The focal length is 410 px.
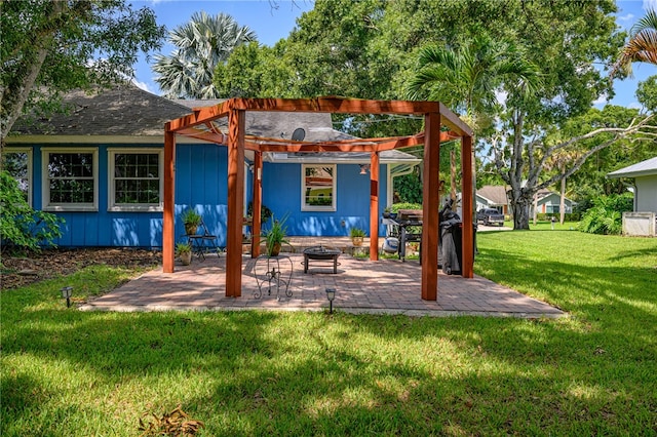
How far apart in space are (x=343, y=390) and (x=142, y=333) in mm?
2130

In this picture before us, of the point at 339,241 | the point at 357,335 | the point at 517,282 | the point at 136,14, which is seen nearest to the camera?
the point at 357,335

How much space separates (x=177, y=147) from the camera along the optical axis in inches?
392

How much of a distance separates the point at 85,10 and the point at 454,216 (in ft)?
25.7

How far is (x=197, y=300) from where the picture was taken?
206 inches

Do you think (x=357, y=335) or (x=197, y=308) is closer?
(x=357, y=335)

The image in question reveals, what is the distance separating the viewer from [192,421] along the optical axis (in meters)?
2.42

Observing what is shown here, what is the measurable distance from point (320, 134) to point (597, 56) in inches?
571

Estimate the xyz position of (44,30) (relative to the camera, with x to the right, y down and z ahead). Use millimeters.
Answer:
(-4813, -3194, 6941)

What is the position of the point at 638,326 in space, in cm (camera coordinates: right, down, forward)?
(337, 118, 445)

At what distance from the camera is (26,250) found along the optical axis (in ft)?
30.2

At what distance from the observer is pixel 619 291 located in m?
6.29

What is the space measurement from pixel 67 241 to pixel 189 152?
3778 millimetres

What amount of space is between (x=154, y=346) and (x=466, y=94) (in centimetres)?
935

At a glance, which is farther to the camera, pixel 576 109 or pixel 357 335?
pixel 576 109

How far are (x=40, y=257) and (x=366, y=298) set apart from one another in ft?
24.3

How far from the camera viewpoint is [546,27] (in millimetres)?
15469

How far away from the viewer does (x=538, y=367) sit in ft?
10.8

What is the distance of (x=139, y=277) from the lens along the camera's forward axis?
6.79 meters

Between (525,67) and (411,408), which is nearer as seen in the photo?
(411,408)

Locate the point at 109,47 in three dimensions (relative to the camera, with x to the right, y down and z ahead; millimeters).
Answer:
(-4651, -3627, 8688)

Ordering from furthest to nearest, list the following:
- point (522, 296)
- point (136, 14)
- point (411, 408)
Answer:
point (136, 14), point (522, 296), point (411, 408)

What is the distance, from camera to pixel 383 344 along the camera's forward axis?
373 cm
